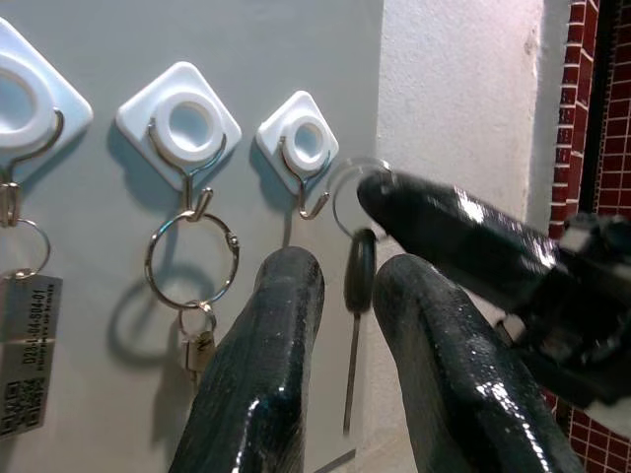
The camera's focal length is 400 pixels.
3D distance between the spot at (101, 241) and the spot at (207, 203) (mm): 42
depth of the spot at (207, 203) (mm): 165
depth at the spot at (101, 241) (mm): 143
